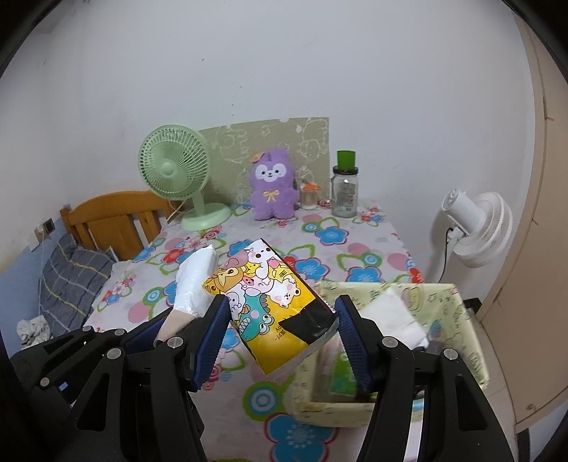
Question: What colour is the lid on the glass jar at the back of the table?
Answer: Green

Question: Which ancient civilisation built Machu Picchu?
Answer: Machu Picchu was built by the Inca.

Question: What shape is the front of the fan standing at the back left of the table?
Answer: Round

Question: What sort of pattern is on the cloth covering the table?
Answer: Colourful flowers

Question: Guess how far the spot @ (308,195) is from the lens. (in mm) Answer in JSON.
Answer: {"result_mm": 639}

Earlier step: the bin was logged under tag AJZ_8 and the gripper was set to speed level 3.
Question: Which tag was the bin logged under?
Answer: AJZ_8

